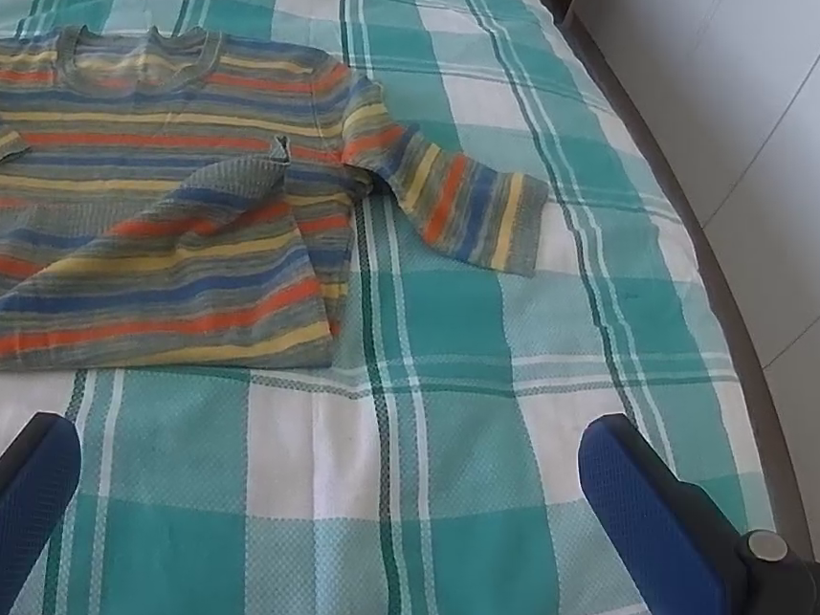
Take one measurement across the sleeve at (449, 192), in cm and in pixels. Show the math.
Real span ≈ 21.6 cm
Opposite edges: (314, 113), (538, 244)
Span in the image = sqrt((538 - 314)^2 + (244 - 113)^2) = 259 px
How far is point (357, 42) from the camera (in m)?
0.594
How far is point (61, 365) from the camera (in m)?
0.306
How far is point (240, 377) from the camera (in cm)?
32.9
